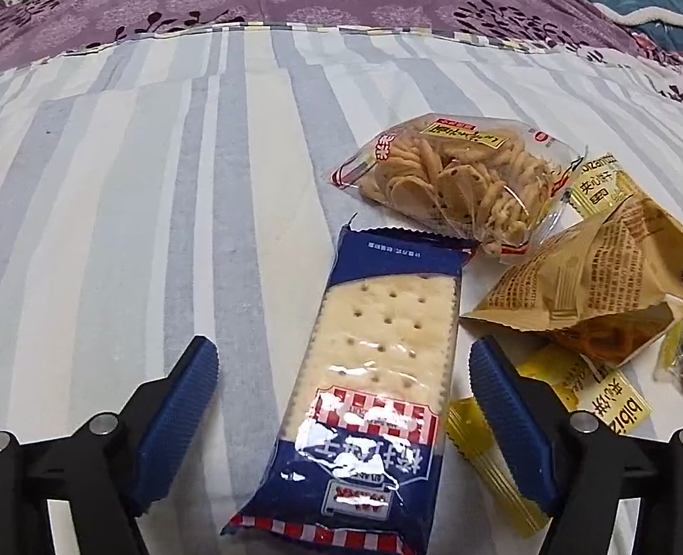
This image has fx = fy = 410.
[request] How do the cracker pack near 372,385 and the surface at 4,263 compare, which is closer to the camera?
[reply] the cracker pack near 372,385
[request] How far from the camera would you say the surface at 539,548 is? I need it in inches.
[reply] 4 inches
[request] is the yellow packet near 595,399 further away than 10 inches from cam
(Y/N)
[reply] N
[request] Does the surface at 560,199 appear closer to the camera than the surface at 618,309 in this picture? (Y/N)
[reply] N
